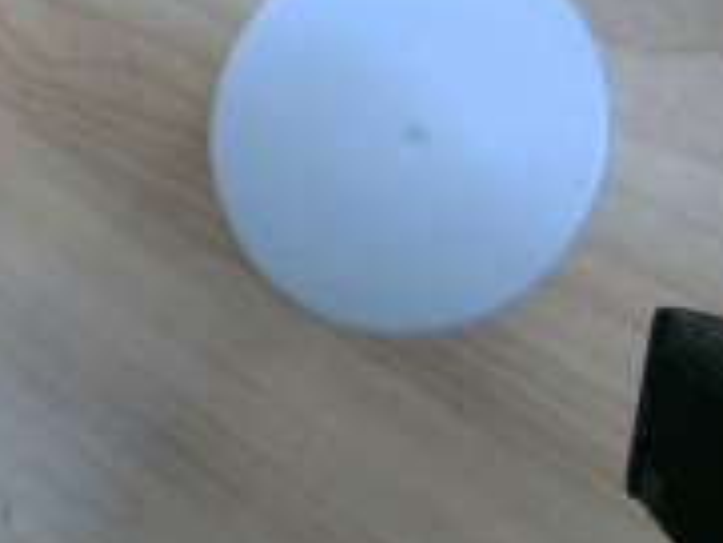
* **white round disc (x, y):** <409, 129>
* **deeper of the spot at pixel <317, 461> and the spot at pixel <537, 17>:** the spot at pixel <317, 461>
